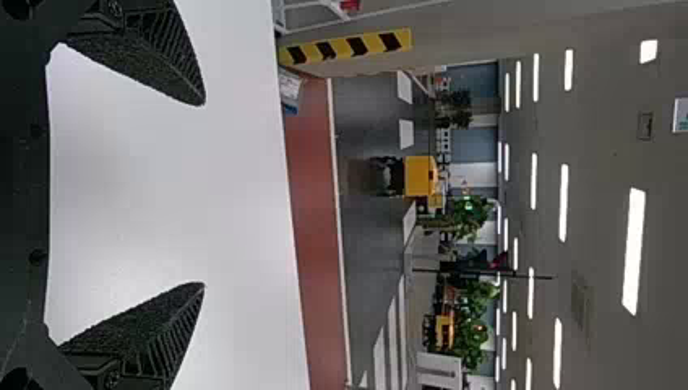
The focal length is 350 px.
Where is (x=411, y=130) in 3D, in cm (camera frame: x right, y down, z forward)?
(154.6, -144.3, 810.6)

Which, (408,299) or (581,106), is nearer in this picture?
(581,106)

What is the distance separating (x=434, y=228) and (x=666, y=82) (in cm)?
618.1

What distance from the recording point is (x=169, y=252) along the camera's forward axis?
0.310 metres

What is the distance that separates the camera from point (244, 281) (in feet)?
1.359

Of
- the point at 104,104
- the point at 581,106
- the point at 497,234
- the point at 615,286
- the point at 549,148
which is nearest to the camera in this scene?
the point at 104,104

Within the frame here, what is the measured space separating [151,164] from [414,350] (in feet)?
26.765

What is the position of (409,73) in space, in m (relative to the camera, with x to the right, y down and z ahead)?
(1.475, -2.692, 7.905)

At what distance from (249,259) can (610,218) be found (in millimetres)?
4805

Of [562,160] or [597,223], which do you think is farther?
[562,160]

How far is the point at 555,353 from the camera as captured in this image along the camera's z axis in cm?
609.1

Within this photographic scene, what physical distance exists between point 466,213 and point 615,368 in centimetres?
536.2

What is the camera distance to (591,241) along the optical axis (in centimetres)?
460.8

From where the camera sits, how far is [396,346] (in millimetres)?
5759

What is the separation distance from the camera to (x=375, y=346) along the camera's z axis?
4.559 metres

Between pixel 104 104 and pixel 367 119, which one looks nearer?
pixel 104 104

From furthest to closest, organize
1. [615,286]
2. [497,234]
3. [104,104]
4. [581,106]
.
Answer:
[497,234] → [581,106] → [615,286] → [104,104]

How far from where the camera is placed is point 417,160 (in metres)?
4.698

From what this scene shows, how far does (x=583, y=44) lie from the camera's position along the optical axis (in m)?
2.181

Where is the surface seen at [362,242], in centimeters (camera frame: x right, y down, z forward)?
(21.5, 57.7, 411.5)

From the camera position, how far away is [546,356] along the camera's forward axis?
6.841m

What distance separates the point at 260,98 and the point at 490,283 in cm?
1415.0

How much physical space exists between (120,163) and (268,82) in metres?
0.239
